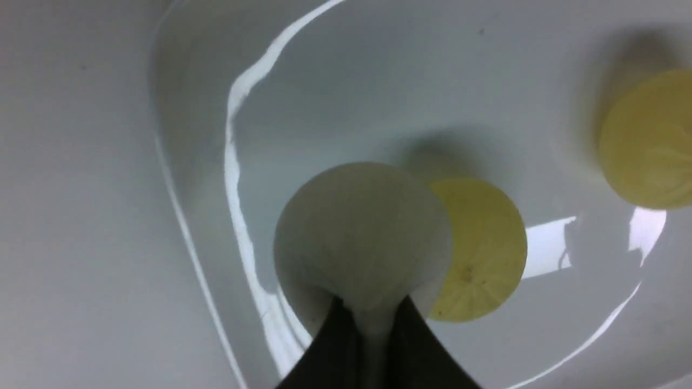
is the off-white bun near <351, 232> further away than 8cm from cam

yes

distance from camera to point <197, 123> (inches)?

Roughly 6.6in.

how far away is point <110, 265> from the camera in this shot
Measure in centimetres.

17.9cm.

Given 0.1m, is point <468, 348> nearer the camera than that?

no

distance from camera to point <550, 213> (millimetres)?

218mm from the camera.

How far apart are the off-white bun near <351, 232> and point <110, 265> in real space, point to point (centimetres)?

Just about 10.8cm.

